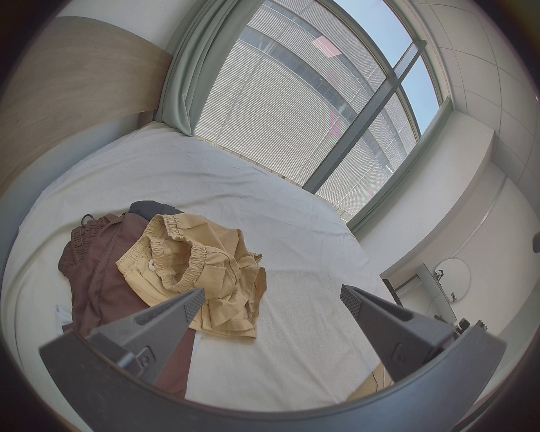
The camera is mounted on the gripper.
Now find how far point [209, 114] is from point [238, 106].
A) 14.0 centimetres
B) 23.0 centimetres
B
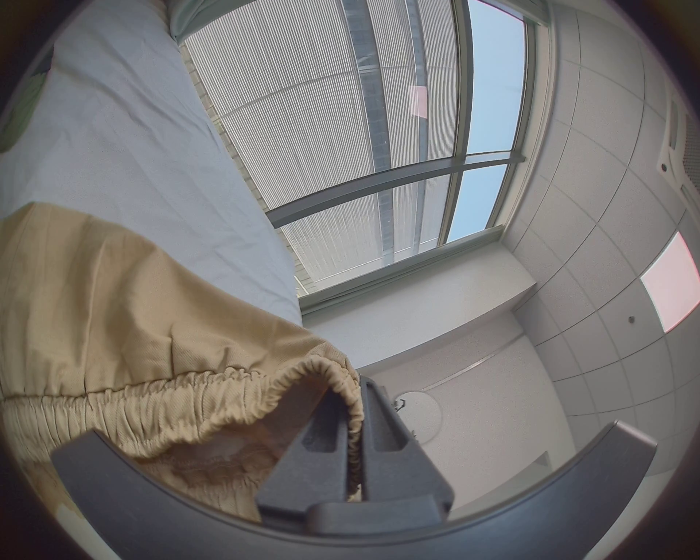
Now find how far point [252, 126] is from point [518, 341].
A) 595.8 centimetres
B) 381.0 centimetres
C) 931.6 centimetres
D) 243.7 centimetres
B
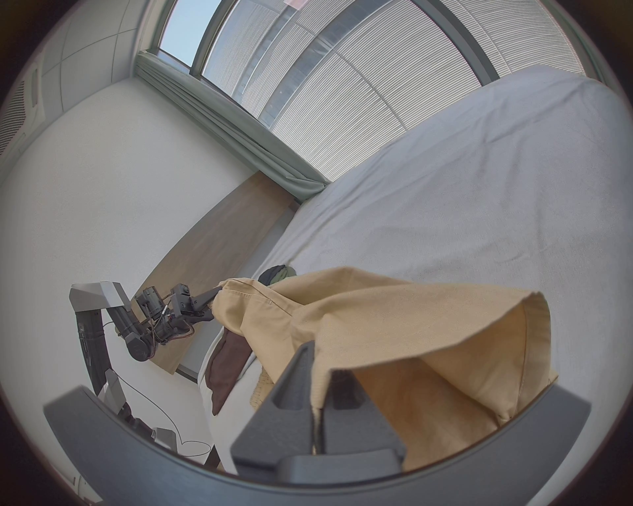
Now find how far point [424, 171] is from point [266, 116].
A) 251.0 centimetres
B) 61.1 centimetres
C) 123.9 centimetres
C
